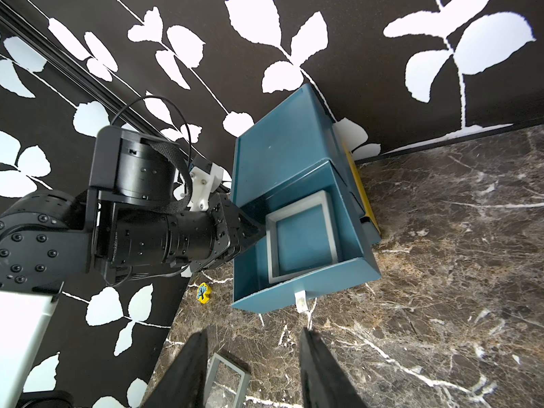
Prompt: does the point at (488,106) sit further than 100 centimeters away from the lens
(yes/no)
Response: no

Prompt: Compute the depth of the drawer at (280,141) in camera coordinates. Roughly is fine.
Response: 39 centimeters

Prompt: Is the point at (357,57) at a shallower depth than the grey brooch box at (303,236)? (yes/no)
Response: no

